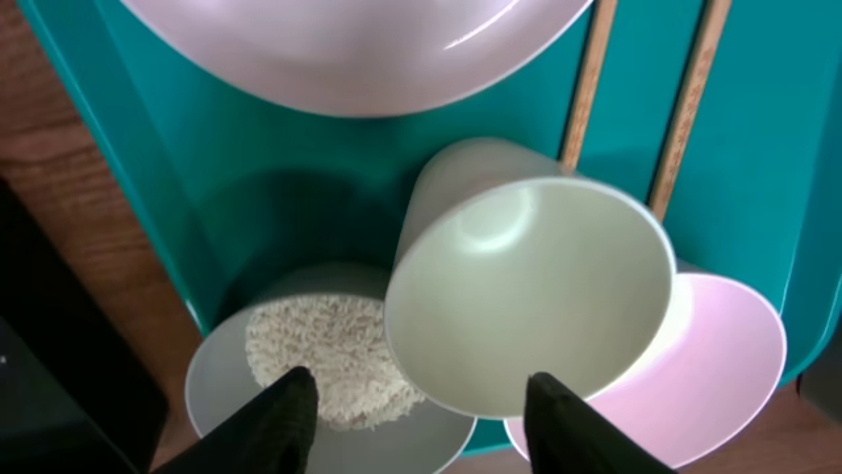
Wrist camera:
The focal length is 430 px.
**Compute the left/right, up/down and forward/back components of the move to the white bowl near (346, 58), in the hand frame.**
Left: 2.7 cm, then up: 6.3 cm, then forward: 9.9 cm

**How far do I need to slide sideways to line up with the cup near (536, 258)?**
Right: 4.7 cm

**Along the direction of approach, how far does the cup near (536, 258) lie ahead of the tips?**
8.3 cm

